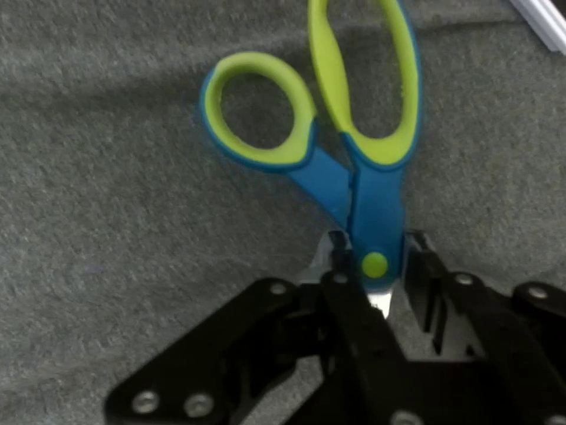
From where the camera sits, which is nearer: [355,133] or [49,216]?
[355,133]

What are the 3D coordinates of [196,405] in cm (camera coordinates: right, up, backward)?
(-1.6, -3.7, -8.3)

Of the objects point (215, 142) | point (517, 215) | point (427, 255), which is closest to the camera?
point (427, 255)

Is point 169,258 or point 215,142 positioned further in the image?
point 169,258

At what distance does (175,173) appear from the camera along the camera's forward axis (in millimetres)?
208

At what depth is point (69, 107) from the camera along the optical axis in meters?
0.199

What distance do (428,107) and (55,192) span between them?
0.183 meters

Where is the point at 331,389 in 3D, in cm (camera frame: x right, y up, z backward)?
(1.0, -3.6, -8.6)

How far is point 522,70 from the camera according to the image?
0.215 metres

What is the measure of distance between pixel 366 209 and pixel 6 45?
16.9 centimetres

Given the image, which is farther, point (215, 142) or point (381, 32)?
point (381, 32)

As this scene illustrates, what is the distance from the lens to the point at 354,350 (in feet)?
0.287

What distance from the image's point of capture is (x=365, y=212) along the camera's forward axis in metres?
0.160

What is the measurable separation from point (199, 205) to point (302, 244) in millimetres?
55

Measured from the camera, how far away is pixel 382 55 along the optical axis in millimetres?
207

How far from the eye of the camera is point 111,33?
19.5 centimetres

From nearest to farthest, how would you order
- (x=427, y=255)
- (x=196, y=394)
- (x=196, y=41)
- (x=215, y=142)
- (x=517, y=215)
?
(x=196, y=394)
(x=427, y=255)
(x=215, y=142)
(x=196, y=41)
(x=517, y=215)

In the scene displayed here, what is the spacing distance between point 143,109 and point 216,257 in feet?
0.254

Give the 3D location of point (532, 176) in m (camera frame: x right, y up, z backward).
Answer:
(0.133, 0.019, -0.226)

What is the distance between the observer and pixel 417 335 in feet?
0.778

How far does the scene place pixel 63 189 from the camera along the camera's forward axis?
20.5cm

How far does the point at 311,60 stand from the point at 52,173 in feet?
0.428

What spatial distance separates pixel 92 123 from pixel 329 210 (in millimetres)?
118
